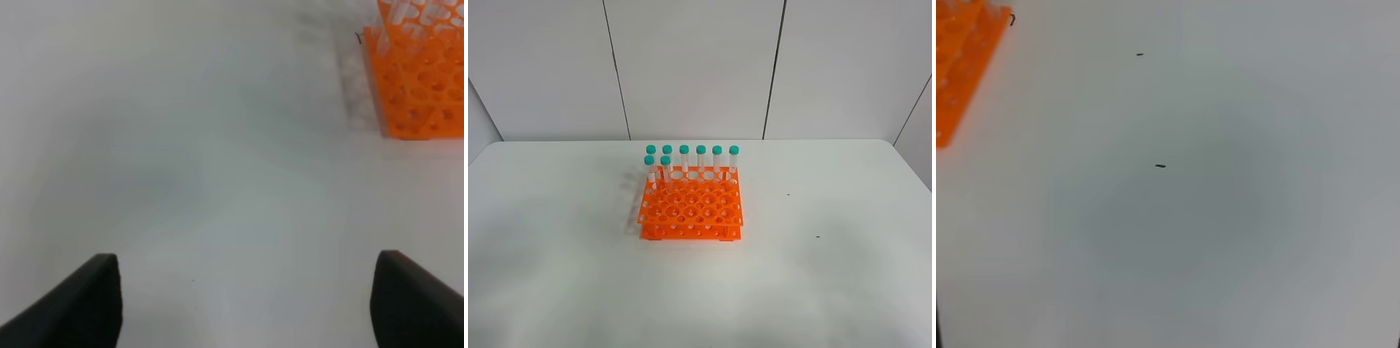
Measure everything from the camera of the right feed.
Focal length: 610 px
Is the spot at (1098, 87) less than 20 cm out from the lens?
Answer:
no
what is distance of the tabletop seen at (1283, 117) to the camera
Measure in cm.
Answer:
50.5
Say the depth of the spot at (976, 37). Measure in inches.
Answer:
20.9
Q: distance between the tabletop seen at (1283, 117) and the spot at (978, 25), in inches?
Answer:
10.9
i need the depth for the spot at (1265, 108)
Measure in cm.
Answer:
51.2
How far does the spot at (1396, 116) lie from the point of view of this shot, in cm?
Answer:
50.4
